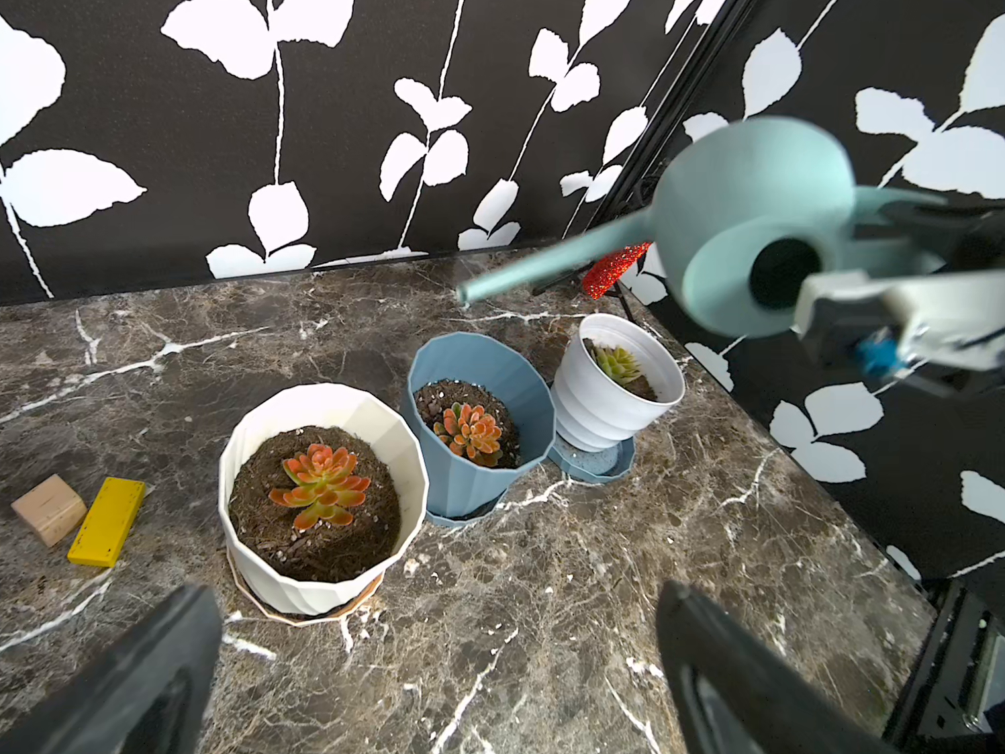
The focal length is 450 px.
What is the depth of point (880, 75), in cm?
59.4
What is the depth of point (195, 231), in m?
0.52
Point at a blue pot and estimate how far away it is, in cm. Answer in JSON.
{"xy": [464, 355], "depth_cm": 44.4}
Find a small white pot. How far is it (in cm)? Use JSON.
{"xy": [307, 405], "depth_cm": 34.8}
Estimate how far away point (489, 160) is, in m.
0.68
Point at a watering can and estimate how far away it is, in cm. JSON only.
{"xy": [754, 213], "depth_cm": 29.2}
